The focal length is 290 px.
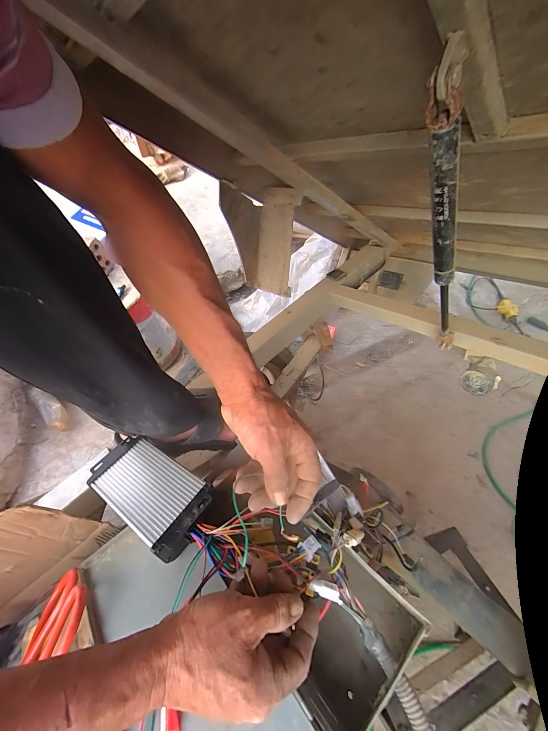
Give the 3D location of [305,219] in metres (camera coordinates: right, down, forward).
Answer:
(0.087, -0.408, 0.804)

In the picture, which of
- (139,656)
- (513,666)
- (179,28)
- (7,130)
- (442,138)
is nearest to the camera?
(7,130)

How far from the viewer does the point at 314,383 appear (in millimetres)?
1144

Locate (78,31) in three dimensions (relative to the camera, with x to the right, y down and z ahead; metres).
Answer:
(-0.194, -0.331, 0.285)

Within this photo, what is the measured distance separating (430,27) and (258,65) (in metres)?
0.184

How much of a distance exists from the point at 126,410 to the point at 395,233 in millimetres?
786

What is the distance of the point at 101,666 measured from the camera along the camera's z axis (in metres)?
0.192

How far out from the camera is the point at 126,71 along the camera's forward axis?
1.053 ft

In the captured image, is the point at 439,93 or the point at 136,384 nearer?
the point at 439,93

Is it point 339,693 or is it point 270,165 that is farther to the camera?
point 270,165

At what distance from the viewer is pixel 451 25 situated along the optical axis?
0.619ft

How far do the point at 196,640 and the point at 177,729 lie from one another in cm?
11.5

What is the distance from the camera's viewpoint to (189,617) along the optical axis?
0.718 feet

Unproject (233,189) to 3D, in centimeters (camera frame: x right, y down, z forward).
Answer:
(-8.7, -37.2, 60.9)

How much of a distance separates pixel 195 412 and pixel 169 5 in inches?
16.77

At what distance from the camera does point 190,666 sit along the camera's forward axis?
0.651 ft

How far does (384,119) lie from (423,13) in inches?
5.88

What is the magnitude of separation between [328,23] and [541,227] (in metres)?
0.449

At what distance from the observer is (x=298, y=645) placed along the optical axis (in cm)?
24.7

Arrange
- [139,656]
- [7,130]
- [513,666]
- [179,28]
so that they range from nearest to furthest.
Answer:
[7,130], [139,656], [179,28], [513,666]

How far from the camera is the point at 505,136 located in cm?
27.9

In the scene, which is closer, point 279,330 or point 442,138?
point 442,138

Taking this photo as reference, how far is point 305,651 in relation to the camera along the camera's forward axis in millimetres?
243
